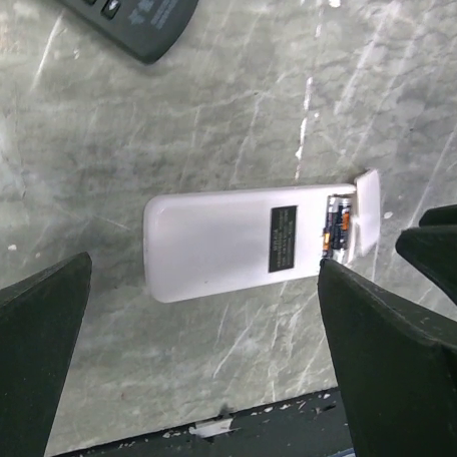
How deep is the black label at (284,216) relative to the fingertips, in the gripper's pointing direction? 5.5 centimeters
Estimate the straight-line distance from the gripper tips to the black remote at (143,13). 10.0 centimeters
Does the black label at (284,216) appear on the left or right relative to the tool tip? right
